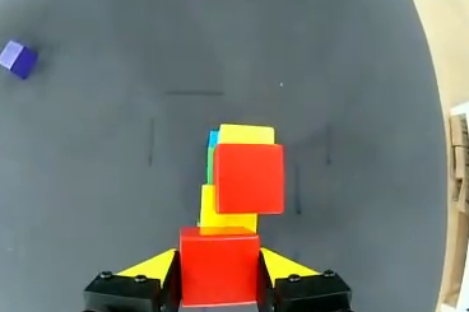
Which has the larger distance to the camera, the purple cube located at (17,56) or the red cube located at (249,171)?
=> the purple cube
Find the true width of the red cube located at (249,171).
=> around 3.0cm
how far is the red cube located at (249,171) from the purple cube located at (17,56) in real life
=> around 26.2cm
